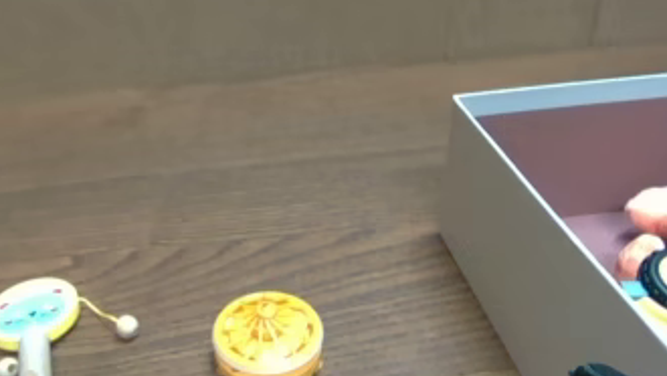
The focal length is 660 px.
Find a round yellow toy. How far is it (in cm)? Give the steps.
Position in the image: (267, 334)
Endpoints: (215, 348), (320, 348)
Size in the image = 320 − 215 = 105 px
Real size ≈ 4.8 cm
Distance = focal length × real size ÷ size in the image = 660 × 4.8 ÷ 105 = 30.2 cm
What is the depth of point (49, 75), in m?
0.608
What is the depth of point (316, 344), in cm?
29.8
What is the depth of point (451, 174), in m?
0.369
